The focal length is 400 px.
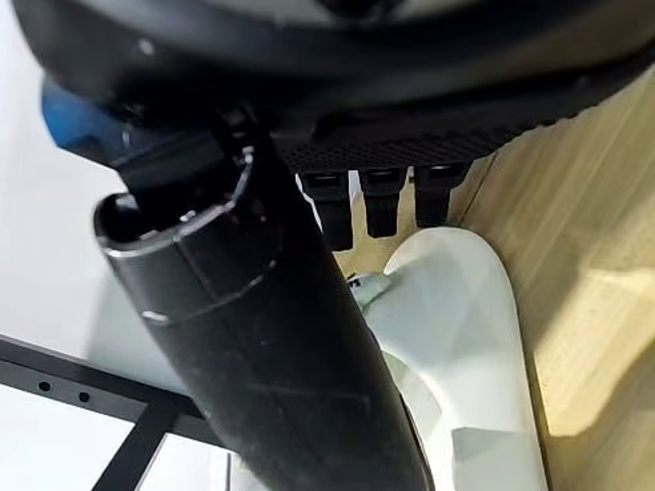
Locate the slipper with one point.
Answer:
(469, 361)

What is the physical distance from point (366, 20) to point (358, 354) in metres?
0.047

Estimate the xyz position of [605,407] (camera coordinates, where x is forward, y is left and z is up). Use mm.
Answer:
(126, -89, -52)

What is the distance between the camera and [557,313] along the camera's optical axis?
0.489 feet

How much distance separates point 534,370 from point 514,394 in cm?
2.0

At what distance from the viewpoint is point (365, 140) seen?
2.58 inches

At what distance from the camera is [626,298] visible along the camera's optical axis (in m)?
0.128

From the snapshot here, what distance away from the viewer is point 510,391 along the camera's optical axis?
0.137m

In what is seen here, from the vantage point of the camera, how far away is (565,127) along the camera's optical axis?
0.531 feet

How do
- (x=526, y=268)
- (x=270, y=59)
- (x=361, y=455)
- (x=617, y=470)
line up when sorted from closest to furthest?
(x=270, y=59) → (x=361, y=455) → (x=617, y=470) → (x=526, y=268)

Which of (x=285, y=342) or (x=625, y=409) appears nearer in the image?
(x=285, y=342)

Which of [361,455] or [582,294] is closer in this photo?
[361,455]

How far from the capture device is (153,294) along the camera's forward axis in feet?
0.175

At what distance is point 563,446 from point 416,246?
0.091m

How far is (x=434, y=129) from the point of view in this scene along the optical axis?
6.2 centimetres

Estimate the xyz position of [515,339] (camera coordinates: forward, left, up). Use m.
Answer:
(0.149, -0.071, -0.035)

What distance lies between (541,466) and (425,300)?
0.067m

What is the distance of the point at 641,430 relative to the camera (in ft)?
0.376
